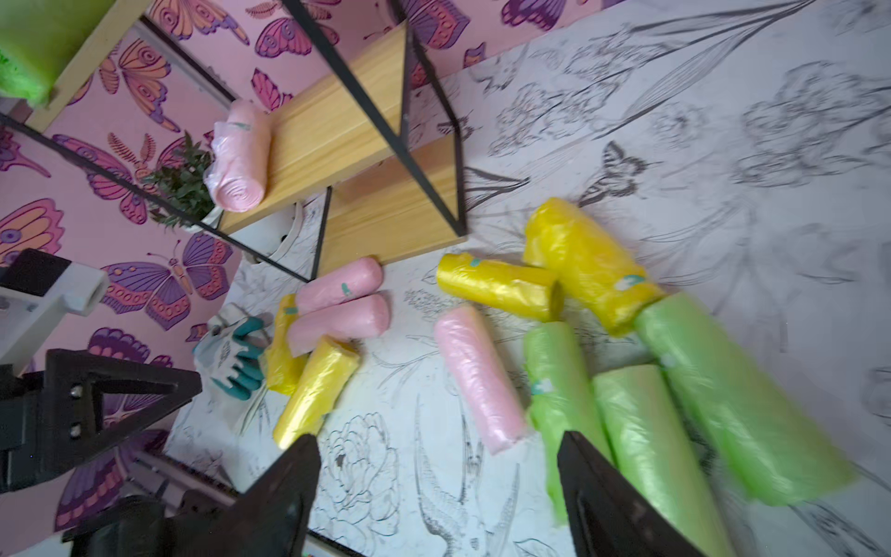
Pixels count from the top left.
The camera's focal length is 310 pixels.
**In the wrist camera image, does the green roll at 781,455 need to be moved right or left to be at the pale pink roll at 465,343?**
left

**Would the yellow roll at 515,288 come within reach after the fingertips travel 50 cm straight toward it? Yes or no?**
yes

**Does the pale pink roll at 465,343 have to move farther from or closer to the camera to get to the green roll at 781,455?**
closer

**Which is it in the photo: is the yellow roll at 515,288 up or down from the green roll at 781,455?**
up

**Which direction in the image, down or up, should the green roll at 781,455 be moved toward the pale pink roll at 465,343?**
up

